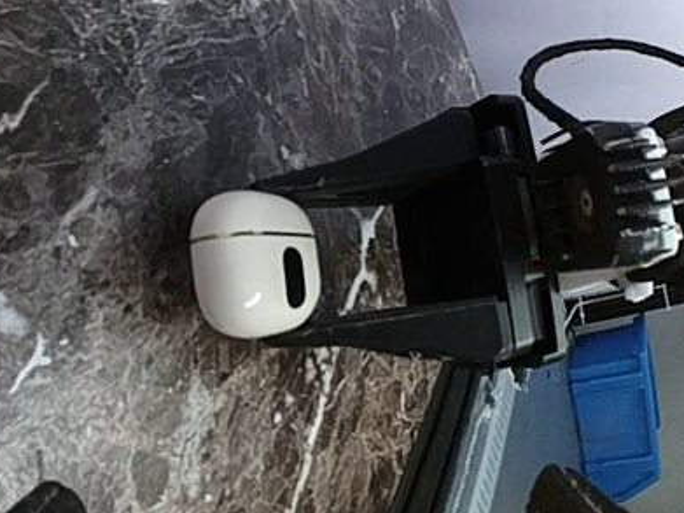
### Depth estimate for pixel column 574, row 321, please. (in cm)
roughly 84.3 cm

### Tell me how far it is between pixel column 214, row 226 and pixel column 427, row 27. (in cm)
roughly 42.2 cm

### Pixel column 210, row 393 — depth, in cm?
roughly 19.4 cm

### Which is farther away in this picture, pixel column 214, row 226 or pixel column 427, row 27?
pixel column 427, row 27

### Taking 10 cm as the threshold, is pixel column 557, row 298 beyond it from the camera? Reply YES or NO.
YES

